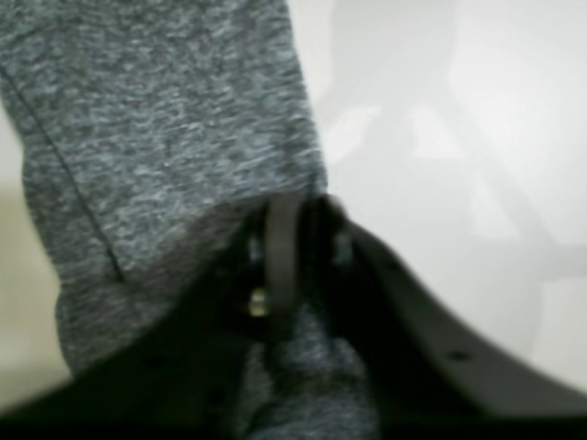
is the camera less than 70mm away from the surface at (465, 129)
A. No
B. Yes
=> A.
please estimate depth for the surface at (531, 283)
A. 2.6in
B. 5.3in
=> B.
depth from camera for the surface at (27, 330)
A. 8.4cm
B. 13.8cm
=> B.
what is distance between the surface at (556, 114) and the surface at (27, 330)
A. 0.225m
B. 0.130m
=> A.
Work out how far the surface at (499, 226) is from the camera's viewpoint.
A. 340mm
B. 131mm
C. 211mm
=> B.
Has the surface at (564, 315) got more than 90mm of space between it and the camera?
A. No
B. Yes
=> B.
